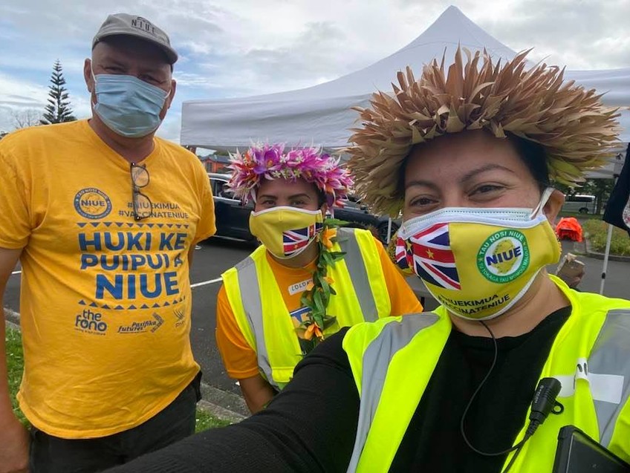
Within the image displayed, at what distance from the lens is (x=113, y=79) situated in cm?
183

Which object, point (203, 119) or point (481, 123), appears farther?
point (203, 119)

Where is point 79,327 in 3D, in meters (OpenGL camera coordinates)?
(-0.91, -0.35, -1.61)

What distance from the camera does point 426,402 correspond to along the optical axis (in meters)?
1.03

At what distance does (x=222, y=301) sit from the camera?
197 centimetres

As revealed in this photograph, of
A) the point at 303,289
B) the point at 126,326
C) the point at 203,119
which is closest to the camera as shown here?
the point at 126,326

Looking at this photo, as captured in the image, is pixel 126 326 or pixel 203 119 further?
pixel 203 119

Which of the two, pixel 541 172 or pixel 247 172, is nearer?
pixel 541 172

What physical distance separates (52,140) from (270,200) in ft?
3.17

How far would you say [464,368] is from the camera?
1088 mm

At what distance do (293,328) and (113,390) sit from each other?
0.77 meters

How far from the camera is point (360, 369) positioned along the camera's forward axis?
113 centimetres

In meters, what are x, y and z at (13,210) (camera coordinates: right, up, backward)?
(-1.10, 0.09, -1.53)

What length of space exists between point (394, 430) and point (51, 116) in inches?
2257

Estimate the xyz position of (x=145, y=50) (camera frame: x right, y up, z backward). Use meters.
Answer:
(-0.75, 0.82, -1.86)

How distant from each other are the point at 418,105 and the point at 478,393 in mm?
787

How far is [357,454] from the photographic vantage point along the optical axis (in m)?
1.00

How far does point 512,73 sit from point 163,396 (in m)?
1.82

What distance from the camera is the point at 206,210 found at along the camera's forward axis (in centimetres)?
222

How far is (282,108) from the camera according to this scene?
4.03 m

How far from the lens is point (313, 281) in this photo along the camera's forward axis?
2058 millimetres

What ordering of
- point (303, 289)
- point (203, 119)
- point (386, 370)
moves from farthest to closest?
point (203, 119), point (303, 289), point (386, 370)

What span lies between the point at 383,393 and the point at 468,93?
2.73 ft
